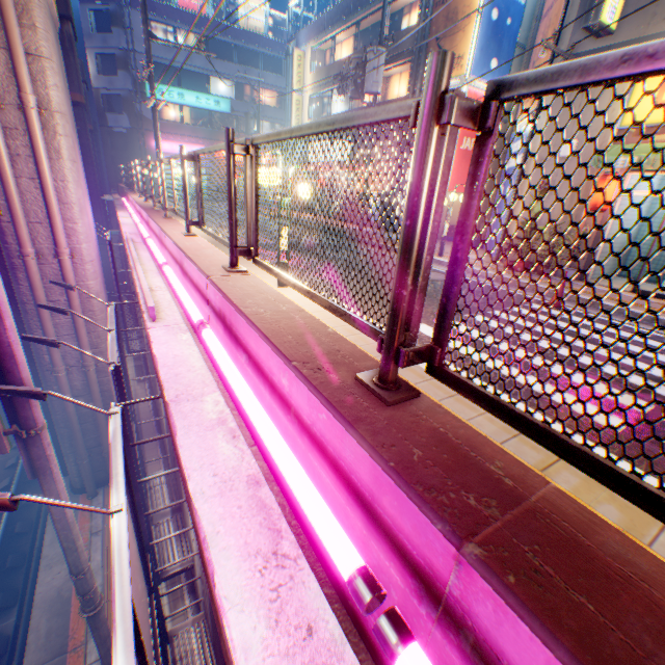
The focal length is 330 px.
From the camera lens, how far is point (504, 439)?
2.92 m

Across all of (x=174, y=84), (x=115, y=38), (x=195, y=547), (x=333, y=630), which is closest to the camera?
(x=333, y=630)

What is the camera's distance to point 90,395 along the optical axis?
26.8 feet

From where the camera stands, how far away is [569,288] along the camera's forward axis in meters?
1.06

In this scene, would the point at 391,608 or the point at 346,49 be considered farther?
the point at 346,49

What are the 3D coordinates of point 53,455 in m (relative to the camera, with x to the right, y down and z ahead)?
(-3.03, 1.34, 3.62)

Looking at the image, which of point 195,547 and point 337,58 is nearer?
point 195,547

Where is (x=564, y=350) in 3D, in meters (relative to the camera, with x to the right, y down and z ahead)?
(3.80, 0.30, 5.44)

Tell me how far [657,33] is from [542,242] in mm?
11533

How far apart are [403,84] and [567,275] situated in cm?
1554

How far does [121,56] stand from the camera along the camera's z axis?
95.7 feet

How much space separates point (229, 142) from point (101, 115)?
40.0 meters

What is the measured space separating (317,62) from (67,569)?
103 ft

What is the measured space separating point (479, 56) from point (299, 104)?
16.0m

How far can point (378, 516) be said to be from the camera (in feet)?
4.03

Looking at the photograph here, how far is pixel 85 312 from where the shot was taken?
7.46 metres

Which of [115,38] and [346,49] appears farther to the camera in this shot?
[115,38]

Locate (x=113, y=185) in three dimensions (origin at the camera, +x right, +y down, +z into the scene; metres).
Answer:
(-22.24, -14.95, 33.81)

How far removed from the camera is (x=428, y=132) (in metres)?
1.16

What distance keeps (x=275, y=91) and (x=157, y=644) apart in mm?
44420

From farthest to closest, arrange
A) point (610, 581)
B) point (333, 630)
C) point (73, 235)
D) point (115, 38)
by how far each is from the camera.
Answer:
point (115, 38)
point (73, 235)
point (333, 630)
point (610, 581)

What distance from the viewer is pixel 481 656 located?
2.94ft

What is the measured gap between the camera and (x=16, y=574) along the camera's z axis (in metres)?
8.09
